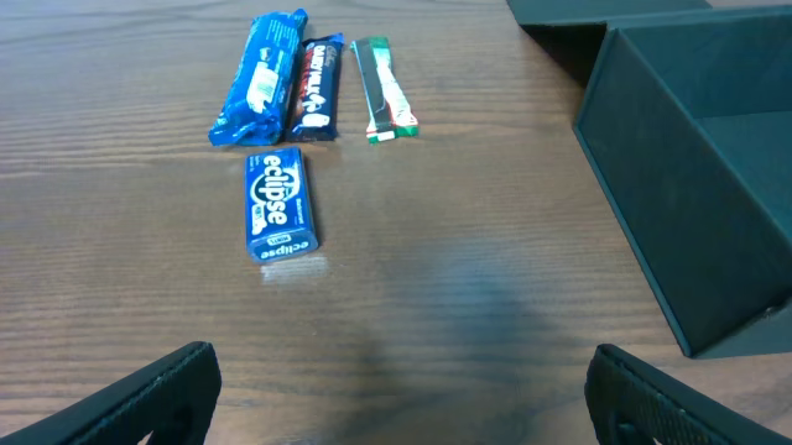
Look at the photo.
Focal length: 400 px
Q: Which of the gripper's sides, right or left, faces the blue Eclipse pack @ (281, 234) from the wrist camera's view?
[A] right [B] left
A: B
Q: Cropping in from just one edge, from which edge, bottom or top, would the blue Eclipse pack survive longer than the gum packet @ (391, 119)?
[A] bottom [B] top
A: B
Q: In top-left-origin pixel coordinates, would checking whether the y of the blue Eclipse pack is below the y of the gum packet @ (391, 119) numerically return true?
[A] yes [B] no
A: B
